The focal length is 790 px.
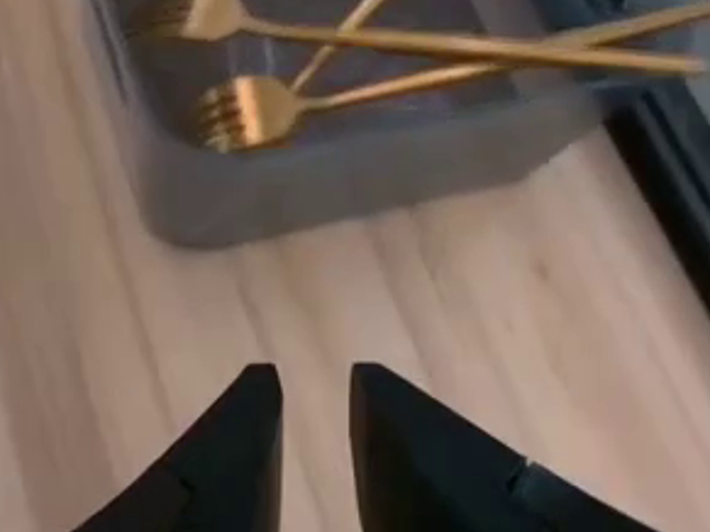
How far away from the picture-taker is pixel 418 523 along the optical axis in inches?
3.17

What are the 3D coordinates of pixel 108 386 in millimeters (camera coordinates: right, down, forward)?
(-82, 40, 257)

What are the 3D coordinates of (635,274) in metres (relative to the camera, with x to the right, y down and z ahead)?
(0.114, 0.004, 0.344)

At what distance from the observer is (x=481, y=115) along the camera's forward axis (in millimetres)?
256

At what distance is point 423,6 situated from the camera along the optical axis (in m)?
0.362

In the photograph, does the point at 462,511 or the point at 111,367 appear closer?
the point at 462,511

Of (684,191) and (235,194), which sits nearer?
(235,194)

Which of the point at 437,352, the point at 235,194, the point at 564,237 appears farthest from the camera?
the point at 564,237

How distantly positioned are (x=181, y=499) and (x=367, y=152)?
0.190m

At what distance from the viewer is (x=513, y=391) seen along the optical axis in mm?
305

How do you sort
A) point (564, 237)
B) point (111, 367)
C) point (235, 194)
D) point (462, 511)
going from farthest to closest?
1. point (564, 237)
2. point (111, 367)
3. point (235, 194)
4. point (462, 511)

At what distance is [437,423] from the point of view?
88 mm

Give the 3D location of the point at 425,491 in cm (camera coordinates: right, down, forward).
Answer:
(0.6, 2.2, 7.7)

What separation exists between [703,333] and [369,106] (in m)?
0.168

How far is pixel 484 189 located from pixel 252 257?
0.105 m

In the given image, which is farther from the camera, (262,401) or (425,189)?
(425,189)

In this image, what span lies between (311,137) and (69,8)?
11.7 cm

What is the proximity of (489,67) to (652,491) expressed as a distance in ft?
0.545

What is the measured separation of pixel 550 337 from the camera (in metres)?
0.319

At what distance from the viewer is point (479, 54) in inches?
10.91

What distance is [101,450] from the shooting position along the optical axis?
0.814ft

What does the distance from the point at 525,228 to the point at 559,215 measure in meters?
0.019

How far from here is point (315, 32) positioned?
28.4cm
